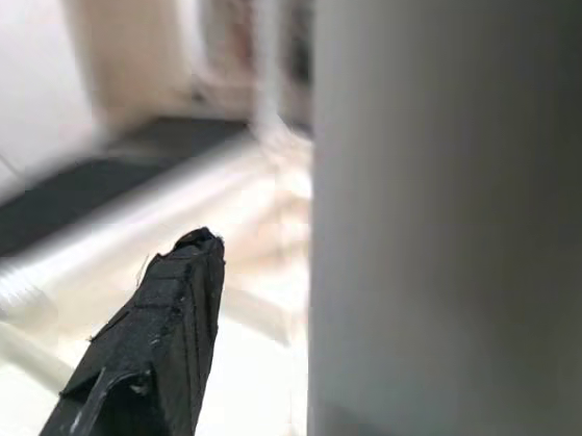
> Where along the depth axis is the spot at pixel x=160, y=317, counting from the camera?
70mm
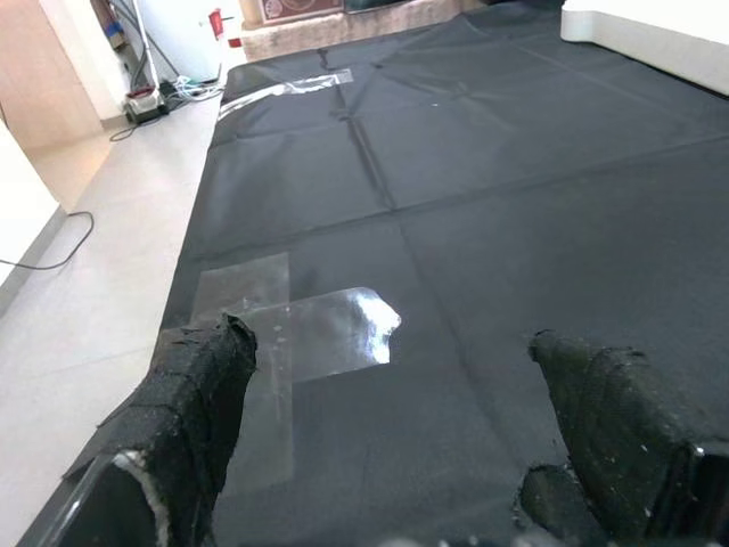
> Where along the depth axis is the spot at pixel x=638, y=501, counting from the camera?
69mm
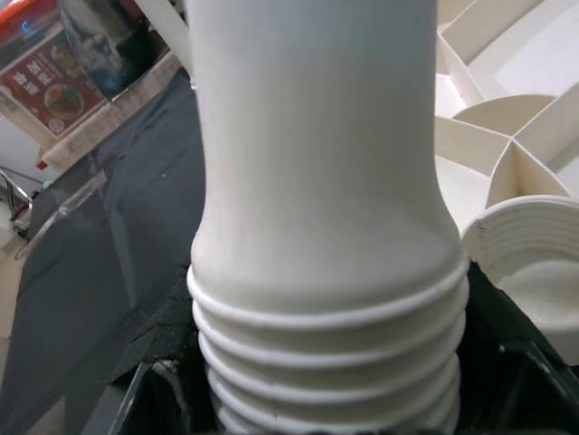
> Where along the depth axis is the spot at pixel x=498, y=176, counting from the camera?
181mm
